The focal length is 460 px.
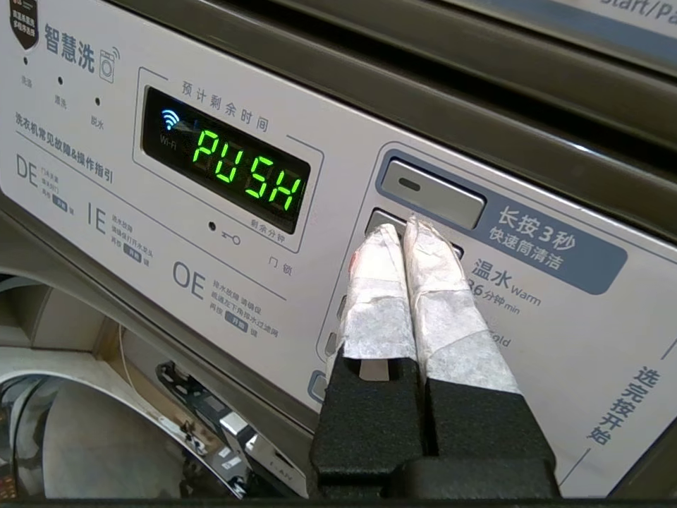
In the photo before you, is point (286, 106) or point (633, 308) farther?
point (286, 106)

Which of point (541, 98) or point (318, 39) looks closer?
point (541, 98)

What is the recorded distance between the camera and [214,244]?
17.4 centimetres

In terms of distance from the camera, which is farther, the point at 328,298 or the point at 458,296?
the point at 328,298

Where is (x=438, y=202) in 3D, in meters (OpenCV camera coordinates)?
(0.028, -0.014, 0.126)

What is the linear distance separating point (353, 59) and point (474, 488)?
4.37 inches

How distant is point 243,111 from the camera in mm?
149

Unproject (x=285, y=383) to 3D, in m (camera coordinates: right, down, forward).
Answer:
(-0.021, 0.050, 0.179)

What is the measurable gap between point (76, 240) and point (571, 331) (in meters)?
0.213

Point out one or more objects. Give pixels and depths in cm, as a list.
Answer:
- green PUSH display (226, 159): 16.3 cm
- grey button (384, 220): 13.5 cm

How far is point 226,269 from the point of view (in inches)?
6.89

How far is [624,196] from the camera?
10.6 centimetres

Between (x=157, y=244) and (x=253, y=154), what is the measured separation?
0.064 m

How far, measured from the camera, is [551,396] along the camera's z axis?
12.6 centimetres

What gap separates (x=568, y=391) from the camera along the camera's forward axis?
0.123 metres

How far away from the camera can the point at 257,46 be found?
5.59 inches

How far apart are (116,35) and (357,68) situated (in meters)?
0.096

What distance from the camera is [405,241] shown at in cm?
12.8
